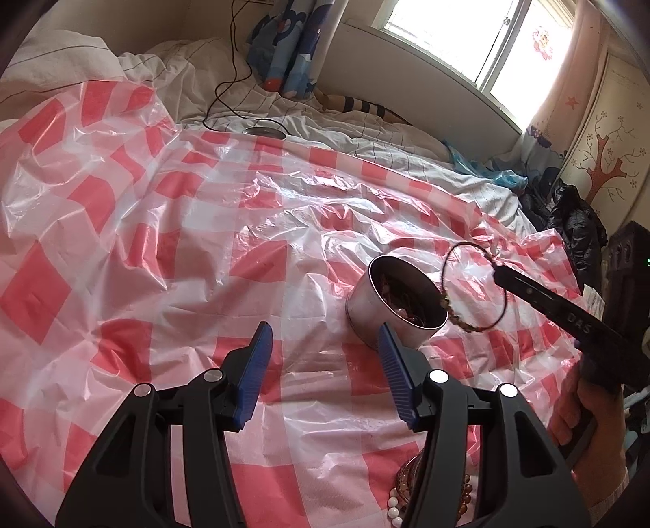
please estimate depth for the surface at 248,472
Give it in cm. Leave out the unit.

11.3

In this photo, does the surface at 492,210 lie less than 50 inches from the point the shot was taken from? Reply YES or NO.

YES

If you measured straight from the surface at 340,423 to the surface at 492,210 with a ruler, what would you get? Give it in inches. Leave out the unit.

34.1

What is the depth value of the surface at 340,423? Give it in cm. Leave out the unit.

16.8

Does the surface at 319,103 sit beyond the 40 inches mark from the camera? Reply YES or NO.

NO

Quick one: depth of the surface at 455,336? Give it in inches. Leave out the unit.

10.7

